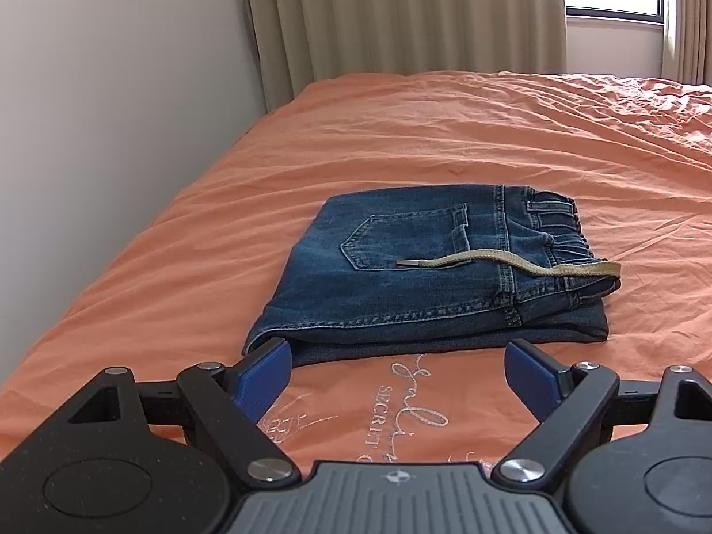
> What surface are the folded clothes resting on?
A bed with an orange sheet
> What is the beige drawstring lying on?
The beige drawstring is lying across the top of the folded jeans.
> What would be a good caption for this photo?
A folded pair of dark blue jeans in front of a black gripper in a bedroom.
> Which is the more distant of the jeans at pixel <430, 273> and the orange bed at pixel <655, 180>?
orange bed
